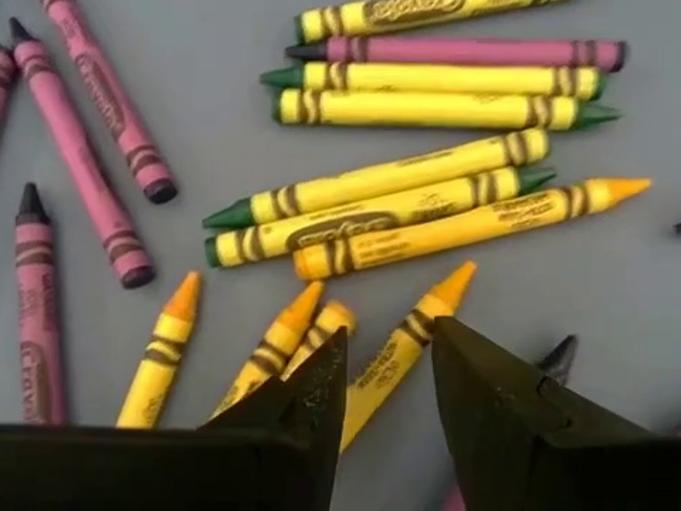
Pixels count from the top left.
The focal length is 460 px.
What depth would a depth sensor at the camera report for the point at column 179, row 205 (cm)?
About 12.5 centimetres.
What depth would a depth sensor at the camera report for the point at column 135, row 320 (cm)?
About 11.9 centimetres.
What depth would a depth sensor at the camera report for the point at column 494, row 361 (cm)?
About 7.9 centimetres.
